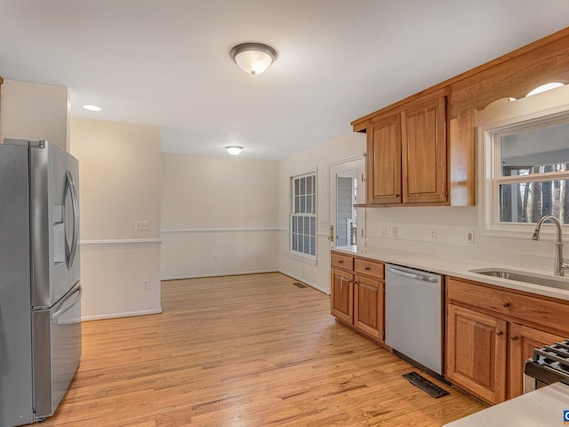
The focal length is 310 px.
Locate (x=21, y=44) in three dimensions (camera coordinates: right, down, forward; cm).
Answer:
(-177, -114, 205)

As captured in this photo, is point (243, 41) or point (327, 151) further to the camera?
point (327, 151)

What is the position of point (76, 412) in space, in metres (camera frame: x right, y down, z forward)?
(-1.39, 1.33, 2.04)

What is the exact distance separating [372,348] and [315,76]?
2.54 meters

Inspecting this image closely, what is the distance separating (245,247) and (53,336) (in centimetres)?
461

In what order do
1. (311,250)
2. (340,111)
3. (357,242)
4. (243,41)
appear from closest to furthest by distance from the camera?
(243,41), (340,111), (357,242), (311,250)

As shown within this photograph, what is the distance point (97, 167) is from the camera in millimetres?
3736

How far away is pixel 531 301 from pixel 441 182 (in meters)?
1.20

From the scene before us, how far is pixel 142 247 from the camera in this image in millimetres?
3946

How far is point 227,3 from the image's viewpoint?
1.63 metres

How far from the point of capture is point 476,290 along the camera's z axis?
2128 mm

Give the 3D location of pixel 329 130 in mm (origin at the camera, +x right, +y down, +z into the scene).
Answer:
(616, -1143, 4288)

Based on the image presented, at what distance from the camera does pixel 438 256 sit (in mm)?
3009

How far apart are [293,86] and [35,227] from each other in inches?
86.0

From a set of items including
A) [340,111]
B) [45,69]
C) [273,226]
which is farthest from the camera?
[273,226]

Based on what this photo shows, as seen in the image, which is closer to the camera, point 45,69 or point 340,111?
point 45,69

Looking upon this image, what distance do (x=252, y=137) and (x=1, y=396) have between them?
12.6 feet

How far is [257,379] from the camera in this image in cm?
247

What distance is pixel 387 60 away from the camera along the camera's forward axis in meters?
2.26

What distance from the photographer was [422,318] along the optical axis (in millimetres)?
2523

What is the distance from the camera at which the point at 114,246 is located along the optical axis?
3.81 meters

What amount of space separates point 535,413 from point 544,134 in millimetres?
2404

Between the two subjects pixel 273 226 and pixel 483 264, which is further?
pixel 273 226
